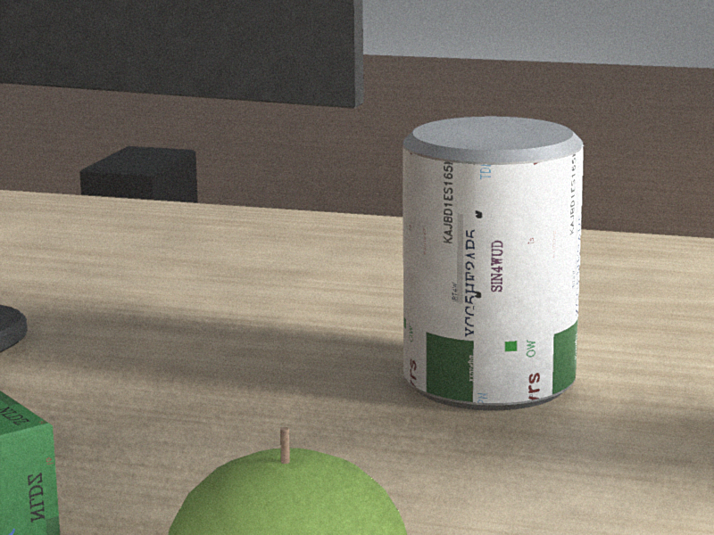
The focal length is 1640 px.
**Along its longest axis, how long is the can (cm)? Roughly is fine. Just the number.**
13

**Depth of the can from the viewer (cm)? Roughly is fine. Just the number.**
65

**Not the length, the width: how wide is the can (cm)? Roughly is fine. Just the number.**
7

